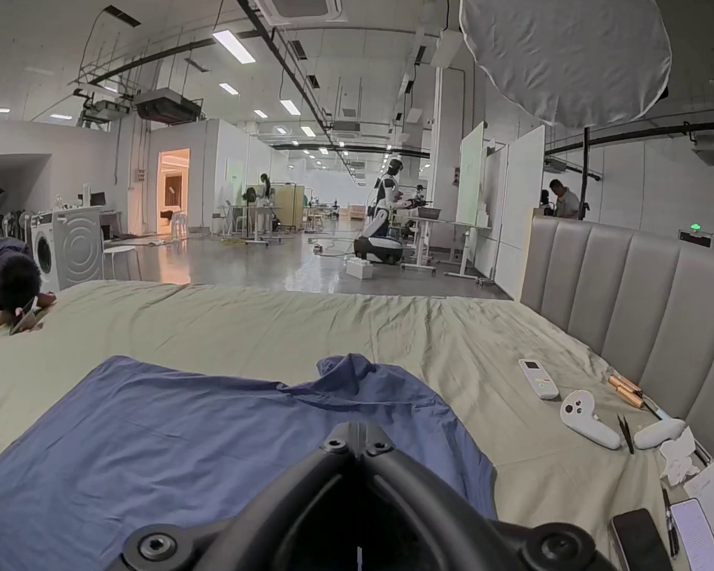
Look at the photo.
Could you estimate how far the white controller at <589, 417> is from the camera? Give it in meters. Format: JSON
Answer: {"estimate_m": 0.347}
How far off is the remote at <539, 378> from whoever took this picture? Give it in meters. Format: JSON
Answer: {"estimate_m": 0.502}
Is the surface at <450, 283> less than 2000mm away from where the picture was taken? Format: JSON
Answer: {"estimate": false}
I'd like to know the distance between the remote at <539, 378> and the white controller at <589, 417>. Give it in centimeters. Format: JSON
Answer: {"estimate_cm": 15.7}
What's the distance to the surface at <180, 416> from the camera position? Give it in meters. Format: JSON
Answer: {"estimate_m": 0.360}
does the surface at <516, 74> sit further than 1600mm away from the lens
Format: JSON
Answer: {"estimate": false}
